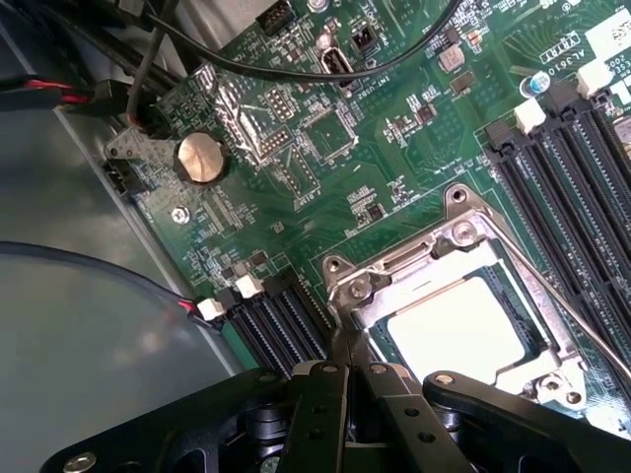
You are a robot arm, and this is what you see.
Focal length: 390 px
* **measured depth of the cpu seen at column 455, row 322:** 15.2 centimetres
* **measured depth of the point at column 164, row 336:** 15.4 centimetres
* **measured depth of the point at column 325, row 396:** 9.6 centimetres
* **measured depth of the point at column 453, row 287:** 15.0 centimetres
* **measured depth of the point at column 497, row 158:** 13.2 centimetres
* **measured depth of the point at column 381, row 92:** 14.5 centimetres
